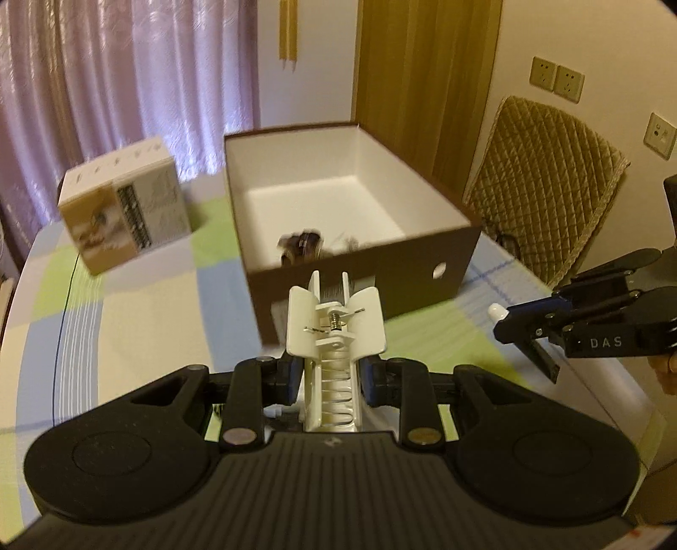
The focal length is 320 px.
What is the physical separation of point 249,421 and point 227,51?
4.809 feet

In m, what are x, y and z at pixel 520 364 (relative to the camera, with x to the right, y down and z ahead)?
(0.221, 0.111, 0.312)

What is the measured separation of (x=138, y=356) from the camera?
0.987ft

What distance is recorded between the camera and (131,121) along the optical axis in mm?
1074

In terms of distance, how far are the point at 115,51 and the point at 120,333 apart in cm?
126.0

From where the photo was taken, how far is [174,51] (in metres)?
0.96

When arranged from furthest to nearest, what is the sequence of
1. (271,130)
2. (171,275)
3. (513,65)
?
1. (513,65)
2. (271,130)
3. (171,275)

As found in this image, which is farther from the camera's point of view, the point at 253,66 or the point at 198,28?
the point at 253,66

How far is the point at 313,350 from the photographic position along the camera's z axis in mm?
124

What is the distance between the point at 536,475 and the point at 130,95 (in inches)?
60.57

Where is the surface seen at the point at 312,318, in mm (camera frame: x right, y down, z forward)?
(-8, 21, 132)

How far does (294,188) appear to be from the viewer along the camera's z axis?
56.7 centimetres

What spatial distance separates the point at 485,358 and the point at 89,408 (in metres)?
0.45

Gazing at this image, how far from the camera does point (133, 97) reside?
1.02 meters

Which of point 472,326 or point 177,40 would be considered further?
point 177,40

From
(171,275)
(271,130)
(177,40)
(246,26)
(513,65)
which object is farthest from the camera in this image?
(246,26)

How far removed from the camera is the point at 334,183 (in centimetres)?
58.8

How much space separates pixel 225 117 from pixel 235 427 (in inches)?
59.43

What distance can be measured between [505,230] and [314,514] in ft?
3.26

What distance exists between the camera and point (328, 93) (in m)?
0.74

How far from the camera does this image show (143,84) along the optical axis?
1.01 meters

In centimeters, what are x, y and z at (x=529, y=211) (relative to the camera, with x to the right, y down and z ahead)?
(56.4, -16.6, 76.5)

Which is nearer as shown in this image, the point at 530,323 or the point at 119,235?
the point at 530,323
